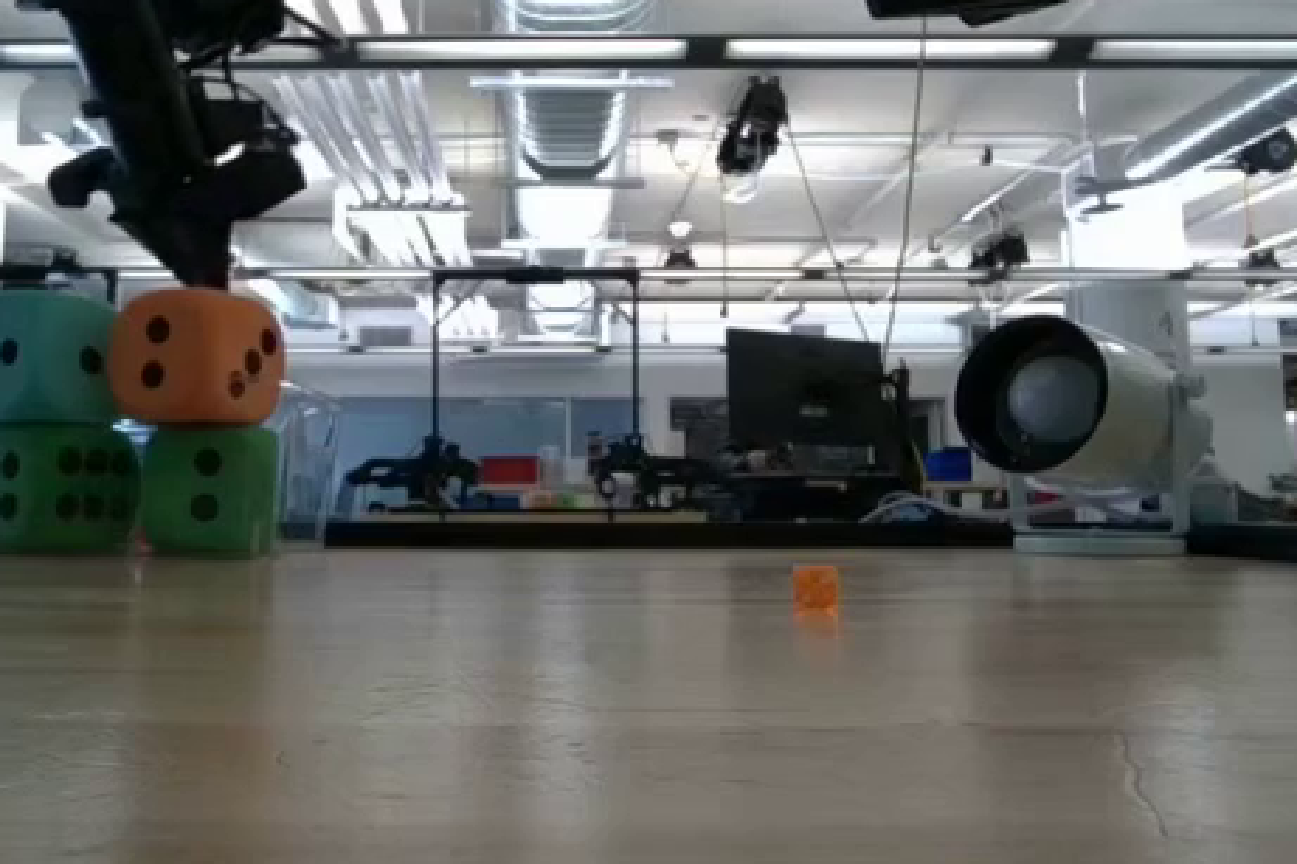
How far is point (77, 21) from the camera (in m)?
0.538
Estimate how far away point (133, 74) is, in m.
0.555
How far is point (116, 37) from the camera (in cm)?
54.3
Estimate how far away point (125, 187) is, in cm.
61.0
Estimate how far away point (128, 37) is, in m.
0.546
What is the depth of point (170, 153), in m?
0.584
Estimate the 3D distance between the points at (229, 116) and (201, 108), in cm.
2.4
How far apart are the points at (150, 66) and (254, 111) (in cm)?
9.1
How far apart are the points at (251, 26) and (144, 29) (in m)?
0.080
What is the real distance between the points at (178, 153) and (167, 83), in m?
0.043
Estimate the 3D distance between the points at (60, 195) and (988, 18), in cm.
57.4
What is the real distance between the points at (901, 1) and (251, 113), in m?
0.467
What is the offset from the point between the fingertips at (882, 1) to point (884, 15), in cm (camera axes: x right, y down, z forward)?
0.2, 0.4, 0.2
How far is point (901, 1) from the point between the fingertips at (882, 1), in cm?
0.7
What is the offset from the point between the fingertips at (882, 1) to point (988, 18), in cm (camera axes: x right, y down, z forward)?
7.2, -2.5, 7.2
